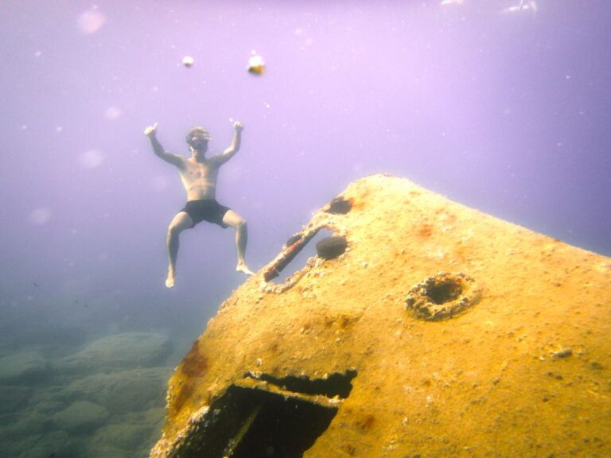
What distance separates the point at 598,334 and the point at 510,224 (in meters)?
1.85

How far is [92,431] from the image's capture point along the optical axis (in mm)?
13469

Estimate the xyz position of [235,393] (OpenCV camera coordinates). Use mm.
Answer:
(-675, 1574, 3086)

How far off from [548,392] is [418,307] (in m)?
1.17

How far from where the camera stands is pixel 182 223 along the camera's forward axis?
7.85 metres

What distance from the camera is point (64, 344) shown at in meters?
28.7

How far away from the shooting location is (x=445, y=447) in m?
1.97

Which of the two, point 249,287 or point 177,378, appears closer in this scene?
point 177,378

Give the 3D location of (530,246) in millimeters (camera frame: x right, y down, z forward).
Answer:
(2336, 186, 3348)

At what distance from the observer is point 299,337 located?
3.35 metres

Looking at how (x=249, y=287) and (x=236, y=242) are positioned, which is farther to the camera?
(x=236, y=242)

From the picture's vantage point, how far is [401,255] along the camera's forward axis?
388 cm

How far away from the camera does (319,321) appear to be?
3.40m

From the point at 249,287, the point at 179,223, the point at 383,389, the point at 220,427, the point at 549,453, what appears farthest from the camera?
the point at 179,223

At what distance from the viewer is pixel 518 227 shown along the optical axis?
379 centimetres

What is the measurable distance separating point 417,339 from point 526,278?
1.20 meters

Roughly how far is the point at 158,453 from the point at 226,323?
158 cm

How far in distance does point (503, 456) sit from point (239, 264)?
254 inches

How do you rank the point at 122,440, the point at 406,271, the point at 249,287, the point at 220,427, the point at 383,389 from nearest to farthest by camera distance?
the point at 383,389
the point at 220,427
the point at 406,271
the point at 249,287
the point at 122,440

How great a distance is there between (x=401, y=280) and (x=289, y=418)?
5.84 feet

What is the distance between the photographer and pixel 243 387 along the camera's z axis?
2939 mm

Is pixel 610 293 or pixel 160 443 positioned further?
pixel 160 443

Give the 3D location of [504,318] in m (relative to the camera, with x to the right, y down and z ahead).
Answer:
(1.65, 0.74, 2.67)
